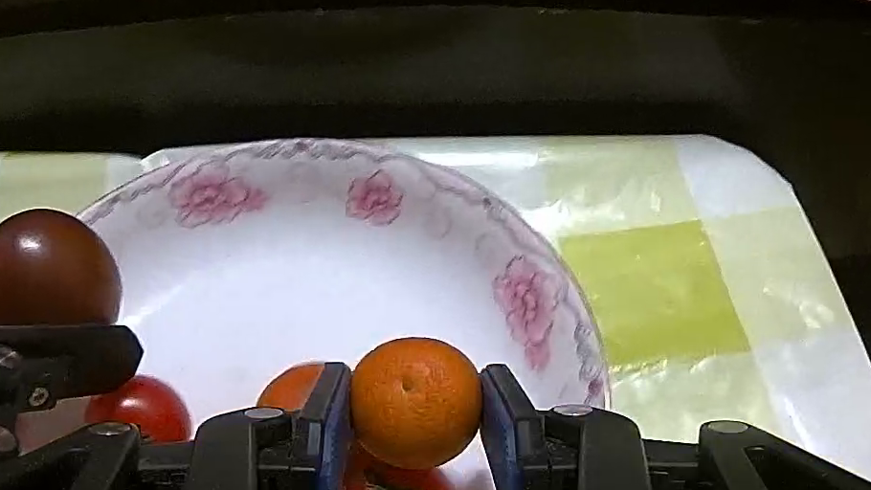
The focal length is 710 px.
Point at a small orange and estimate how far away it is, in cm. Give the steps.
Position in the image: (413, 388)
Opposite edges: (415, 338), (415, 468)
Apparent span = 468 − 338 = 130 px
Physical span ≈ 2.6 cm
Distance = focal length × physical span ÷ apparent span = 710 × 2.6 ÷ 130 = 14.2 cm
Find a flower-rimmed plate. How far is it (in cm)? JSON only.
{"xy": [259, 258], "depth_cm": 22.5}
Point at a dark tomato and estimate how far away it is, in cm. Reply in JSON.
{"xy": [41, 271], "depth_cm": 15.1}
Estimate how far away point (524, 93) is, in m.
0.272
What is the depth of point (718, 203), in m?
0.244
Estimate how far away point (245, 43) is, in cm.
25.7
